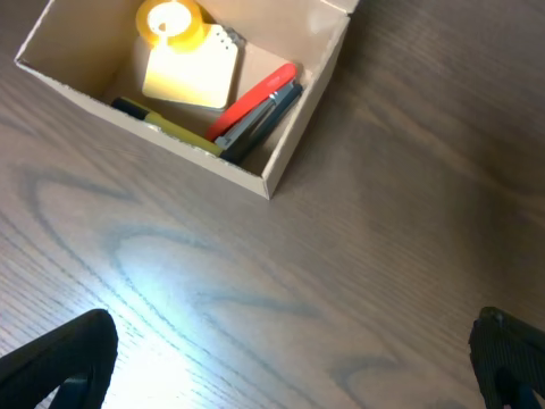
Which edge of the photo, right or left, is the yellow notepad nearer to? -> left
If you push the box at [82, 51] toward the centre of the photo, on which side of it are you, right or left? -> left
